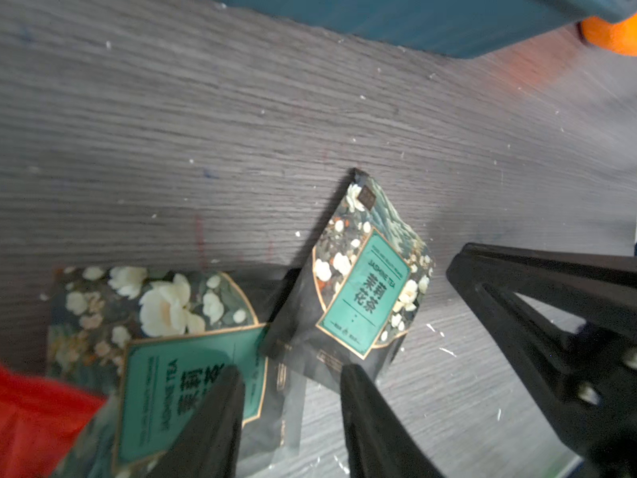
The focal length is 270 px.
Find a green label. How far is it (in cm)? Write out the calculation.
Position in the image: (358, 312)
Edge pixels: (341, 342), (394, 251)
Size in pixels = √((394 - 341)² + (342 - 251)²) = 105 px
True size ≈ 4.8 cm
Depth = focal length · true size / size in pixels = 270 · 4.8 / 105 = 12.3 cm
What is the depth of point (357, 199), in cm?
12.3
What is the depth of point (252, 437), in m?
0.108
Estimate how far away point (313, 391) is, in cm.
12.2
